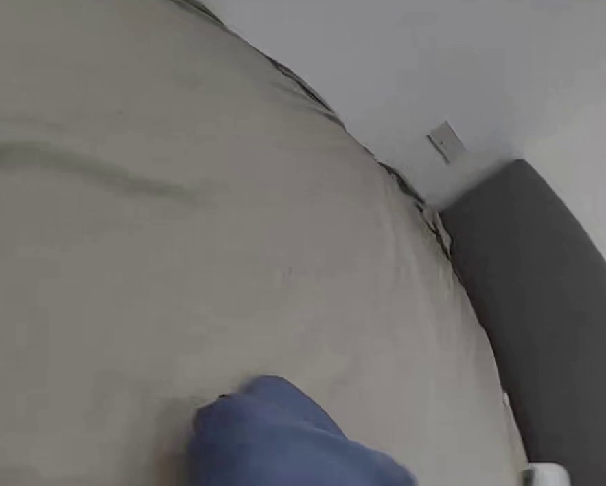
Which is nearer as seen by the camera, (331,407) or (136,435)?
(136,435)

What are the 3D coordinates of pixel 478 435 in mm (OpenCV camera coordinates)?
(335, 317, 612)

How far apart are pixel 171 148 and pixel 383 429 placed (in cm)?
34.8

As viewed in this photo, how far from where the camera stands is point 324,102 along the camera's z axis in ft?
4.352

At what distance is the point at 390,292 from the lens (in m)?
0.614

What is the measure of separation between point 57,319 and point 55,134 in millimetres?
164

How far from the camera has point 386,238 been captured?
0.798m

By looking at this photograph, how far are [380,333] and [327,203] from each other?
230 millimetres

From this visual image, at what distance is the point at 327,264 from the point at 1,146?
1.192 feet

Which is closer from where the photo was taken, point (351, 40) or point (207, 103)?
point (207, 103)

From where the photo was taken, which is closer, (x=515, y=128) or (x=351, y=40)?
(x=351, y=40)

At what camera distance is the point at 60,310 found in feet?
0.570

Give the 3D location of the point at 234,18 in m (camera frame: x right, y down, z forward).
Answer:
(-0.165, -0.696, 1.090)

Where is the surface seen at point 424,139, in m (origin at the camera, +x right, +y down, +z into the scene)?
(0.467, -0.410, 1.467)

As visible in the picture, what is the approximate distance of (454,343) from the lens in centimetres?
78.7

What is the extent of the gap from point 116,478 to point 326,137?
3.005 feet

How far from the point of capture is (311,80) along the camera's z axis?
1.267 metres

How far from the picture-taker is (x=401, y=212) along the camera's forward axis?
1.142 m

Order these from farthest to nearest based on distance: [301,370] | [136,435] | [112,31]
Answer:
[112,31] > [301,370] > [136,435]

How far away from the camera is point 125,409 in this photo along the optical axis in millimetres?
168

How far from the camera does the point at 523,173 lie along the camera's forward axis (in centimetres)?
146.1

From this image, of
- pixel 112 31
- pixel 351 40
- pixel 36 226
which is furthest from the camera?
pixel 351 40

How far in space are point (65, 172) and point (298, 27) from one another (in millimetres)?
1109
